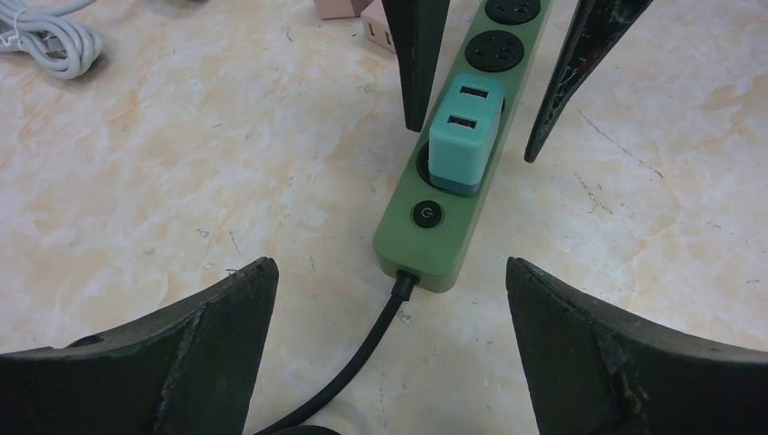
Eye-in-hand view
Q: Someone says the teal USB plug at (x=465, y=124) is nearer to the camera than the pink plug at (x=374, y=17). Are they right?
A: yes
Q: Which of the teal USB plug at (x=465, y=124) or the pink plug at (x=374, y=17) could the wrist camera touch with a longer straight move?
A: the pink plug
